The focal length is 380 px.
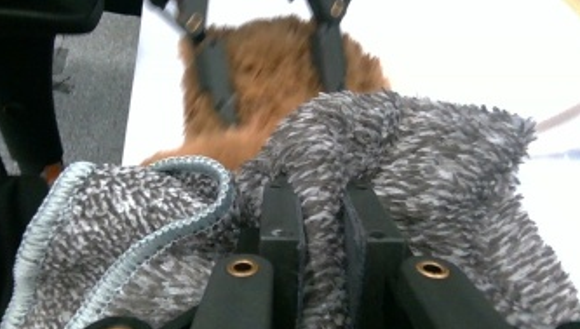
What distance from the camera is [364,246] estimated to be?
74 mm

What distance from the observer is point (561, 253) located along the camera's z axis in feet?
0.888

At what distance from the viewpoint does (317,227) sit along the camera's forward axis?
0.092 meters

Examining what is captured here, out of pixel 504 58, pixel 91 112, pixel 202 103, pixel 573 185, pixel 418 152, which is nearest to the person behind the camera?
pixel 418 152

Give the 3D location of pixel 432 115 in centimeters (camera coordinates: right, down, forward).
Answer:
(4.8, -1.6, 13.0)

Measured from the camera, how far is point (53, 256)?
0.280ft

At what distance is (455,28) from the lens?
0.434m

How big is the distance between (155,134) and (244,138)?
6.31 inches

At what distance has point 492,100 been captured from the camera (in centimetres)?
36.6

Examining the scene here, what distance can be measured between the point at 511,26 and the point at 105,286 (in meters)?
0.505

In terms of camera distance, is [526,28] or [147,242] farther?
[526,28]

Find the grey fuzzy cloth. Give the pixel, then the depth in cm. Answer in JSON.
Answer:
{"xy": [431, 171], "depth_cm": 11.2}

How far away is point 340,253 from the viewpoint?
90mm

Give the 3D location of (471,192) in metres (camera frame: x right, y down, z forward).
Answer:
(0.051, 0.008, 0.107)

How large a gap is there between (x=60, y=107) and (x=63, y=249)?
132.1 centimetres

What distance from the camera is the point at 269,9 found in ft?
1.382

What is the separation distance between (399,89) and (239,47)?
215mm

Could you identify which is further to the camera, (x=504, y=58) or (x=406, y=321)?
(x=504, y=58)
